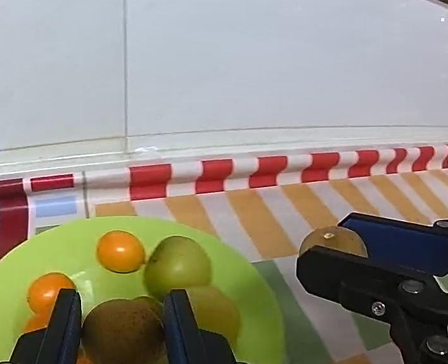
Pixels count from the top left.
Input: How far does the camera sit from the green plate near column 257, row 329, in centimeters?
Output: 25.9
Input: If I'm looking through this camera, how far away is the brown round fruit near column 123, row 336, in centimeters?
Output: 10.8
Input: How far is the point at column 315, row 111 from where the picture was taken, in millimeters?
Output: 450
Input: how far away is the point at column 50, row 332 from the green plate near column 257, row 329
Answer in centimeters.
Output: 19.5
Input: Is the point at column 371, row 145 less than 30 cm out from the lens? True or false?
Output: false
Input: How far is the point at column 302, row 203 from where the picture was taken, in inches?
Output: 16.8
